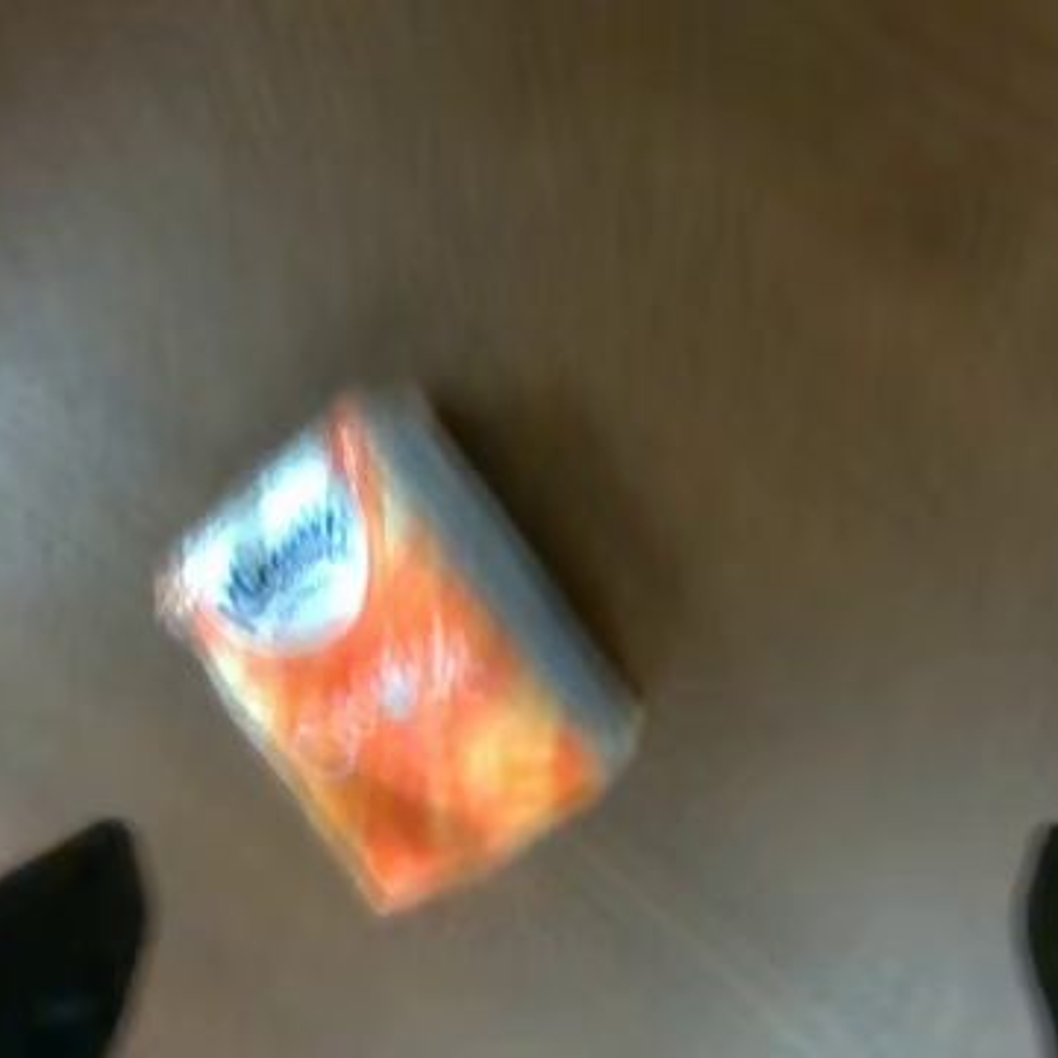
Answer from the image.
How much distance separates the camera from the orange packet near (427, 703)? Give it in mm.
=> It's 157 mm away.
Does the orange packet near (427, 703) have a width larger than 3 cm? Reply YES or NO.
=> YES.
